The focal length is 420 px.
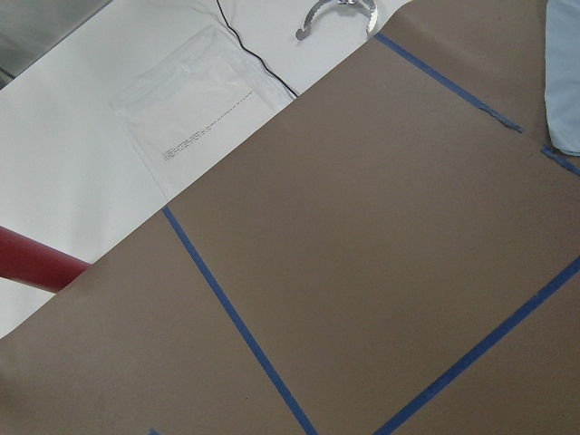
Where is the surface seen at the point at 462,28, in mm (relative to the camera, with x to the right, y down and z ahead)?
(239, -266, 583)

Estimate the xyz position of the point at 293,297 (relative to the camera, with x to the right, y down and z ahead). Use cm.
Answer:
(0.3, 9.3, 50.3)

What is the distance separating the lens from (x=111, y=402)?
51.5 cm

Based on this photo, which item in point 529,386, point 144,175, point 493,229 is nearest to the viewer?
point 529,386

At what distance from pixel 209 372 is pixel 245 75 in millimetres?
552

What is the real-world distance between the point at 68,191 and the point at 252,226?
1.553 feet

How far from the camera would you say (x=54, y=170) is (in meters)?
0.857

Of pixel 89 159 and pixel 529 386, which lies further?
pixel 89 159

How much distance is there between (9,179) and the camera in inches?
34.87

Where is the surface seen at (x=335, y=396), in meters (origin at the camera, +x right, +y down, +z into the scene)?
(0.048, 0.188, 0.448)

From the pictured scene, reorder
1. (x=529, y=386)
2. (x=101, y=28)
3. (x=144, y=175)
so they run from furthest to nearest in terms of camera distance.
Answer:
1. (x=101, y=28)
2. (x=144, y=175)
3. (x=529, y=386)

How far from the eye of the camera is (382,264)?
48.8 centimetres

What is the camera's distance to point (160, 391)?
50.4 cm

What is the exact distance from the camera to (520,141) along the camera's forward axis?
1.634 feet

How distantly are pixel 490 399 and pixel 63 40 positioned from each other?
1139 mm

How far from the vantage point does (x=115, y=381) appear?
52.5 cm

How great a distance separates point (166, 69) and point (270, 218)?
504 millimetres

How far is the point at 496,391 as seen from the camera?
409 mm

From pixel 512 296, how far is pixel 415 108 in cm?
26.4

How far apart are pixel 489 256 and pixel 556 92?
0.733ft

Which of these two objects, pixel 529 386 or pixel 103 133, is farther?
pixel 103 133

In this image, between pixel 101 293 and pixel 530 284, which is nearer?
pixel 530 284

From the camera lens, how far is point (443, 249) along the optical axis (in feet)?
1.559
